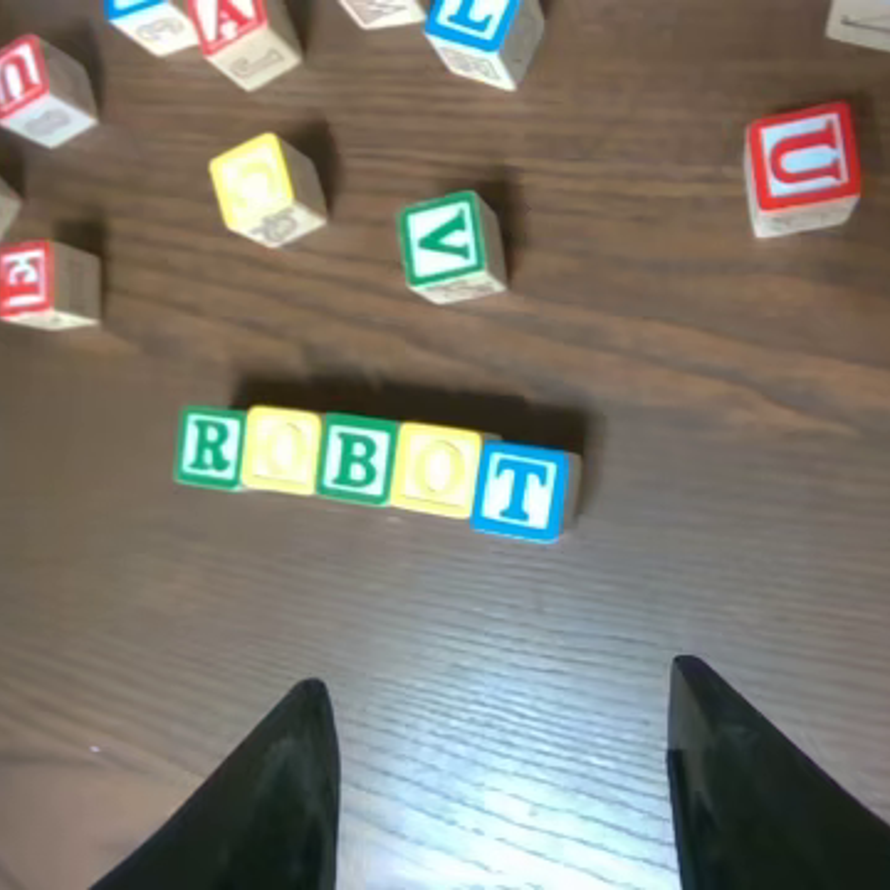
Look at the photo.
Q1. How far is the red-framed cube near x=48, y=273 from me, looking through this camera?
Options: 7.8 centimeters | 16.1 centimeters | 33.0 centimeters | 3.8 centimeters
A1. 33.0 centimeters

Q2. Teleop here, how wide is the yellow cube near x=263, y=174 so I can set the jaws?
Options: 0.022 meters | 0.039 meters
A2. 0.039 meters

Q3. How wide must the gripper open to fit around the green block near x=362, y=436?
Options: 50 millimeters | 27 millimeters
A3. 27 millimeters

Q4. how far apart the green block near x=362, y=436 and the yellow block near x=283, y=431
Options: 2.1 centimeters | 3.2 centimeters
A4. 3.2 centimeters

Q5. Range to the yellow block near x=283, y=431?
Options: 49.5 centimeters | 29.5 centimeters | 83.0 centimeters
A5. 29.5 centimeters

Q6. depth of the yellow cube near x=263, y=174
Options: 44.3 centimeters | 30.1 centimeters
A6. 30.1 centimeters

